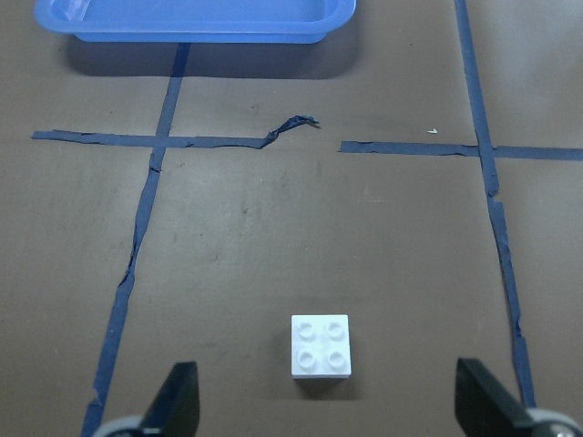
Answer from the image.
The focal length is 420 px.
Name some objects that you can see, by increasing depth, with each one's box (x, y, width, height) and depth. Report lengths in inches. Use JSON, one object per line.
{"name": "white toy brick", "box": [292, 314, 60, 65], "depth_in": 9.0}
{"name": "blue tape", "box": [81, 44, 108, 393], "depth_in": 9.2}
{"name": "blue tape", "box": [455, 0, 81, 408], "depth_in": 12.0}
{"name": "blue tape", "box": [340, 141, 243, 20], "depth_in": 12.2}
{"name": "blue tape", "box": [32, 116, 287, 33], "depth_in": 12.6}
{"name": "blue plastic tray", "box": [35, 0, 321, 44], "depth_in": 14.7}

